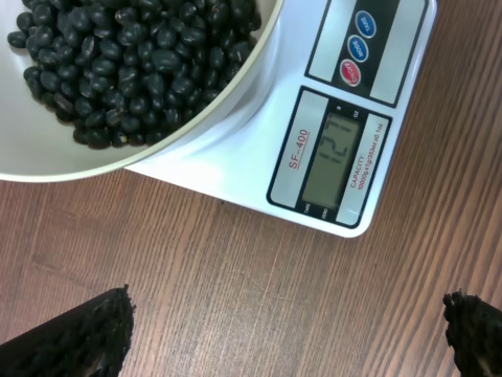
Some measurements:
How far must the fingertips go to be at the bowl at (172,141)?
Answer:
Approximately 2.5in
